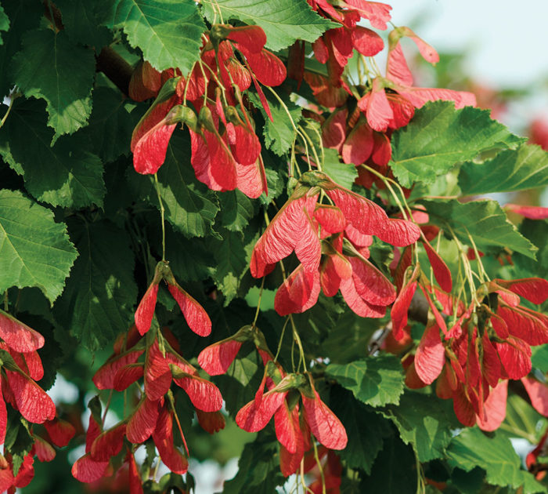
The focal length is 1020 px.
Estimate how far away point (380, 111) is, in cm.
31.2
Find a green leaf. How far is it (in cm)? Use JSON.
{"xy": [444, 140], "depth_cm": 33.7}
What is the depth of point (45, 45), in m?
0.277
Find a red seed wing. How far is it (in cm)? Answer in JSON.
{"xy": [286, 237], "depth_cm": 25.9}
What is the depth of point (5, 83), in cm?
28.0
